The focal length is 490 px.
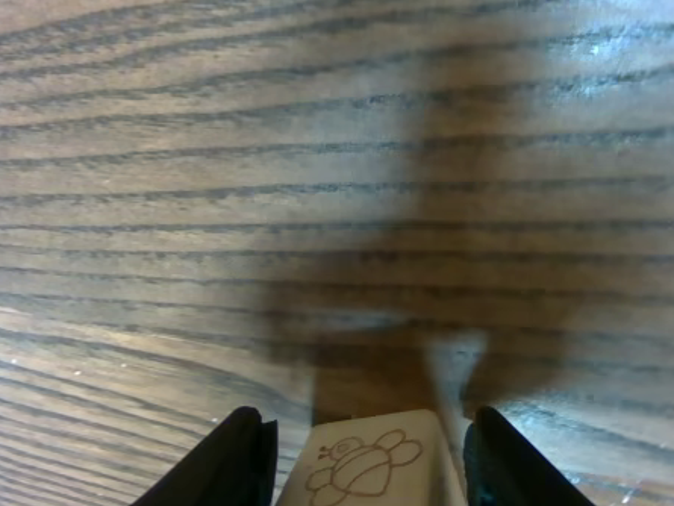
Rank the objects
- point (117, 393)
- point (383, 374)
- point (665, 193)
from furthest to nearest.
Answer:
point (117, 393)
point (383, 374)
point (665, 193)

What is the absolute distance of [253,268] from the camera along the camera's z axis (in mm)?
104

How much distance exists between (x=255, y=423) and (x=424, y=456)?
0.102 feet

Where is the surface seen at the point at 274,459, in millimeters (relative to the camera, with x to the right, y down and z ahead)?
(-13, 45, 106)

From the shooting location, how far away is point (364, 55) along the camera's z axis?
8.6 centimetres

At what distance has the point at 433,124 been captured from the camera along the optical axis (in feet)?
0.283

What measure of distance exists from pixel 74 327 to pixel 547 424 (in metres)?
0.110

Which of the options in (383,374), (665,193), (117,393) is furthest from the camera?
(117,393)

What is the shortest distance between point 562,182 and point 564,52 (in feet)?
0.069

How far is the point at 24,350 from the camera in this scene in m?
0.128

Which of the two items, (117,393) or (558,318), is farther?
(117,393)

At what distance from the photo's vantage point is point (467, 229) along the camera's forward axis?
3.56 inches

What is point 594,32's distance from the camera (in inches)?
3.00

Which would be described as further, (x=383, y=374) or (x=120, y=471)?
(x=120, y=471)

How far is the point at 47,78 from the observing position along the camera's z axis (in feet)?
0.337

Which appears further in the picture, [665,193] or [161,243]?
[161,243]

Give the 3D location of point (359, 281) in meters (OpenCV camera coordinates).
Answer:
(0.005, 0.006, 0.099)

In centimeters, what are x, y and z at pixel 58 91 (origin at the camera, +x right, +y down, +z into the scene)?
(-5.7, -3.3, 10.3)

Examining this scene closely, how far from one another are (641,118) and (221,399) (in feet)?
0.336

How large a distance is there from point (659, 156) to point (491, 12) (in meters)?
0.036

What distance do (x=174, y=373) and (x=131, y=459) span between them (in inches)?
1.30

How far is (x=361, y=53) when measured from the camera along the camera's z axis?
8.6 centimetres

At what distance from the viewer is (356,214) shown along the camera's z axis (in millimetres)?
95
